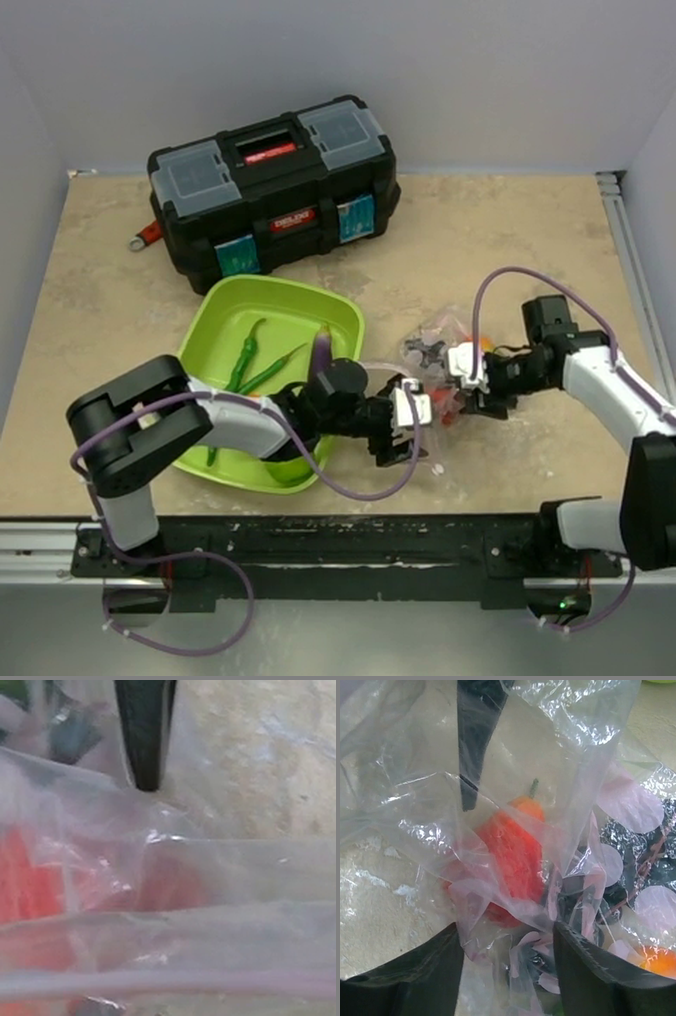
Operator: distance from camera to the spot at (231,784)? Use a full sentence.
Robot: As far as I can tell, the spot at (231,784) is 231 mm from the camera.
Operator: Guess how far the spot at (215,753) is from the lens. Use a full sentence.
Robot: As far as I can tell, the spot at (215,753) is 239 mm from the camera.
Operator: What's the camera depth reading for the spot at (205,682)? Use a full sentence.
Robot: Relative to the camera, the spot at (205,682) sits at a depth of 253 mm.
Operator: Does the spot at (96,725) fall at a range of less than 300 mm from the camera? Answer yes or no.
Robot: yes
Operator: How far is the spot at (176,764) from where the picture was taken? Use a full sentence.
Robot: Measured from the camera, the spot at (176,764) is 241 mm away.
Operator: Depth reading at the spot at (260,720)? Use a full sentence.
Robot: The scene depth at the spot at (260,720) is 239 mm.
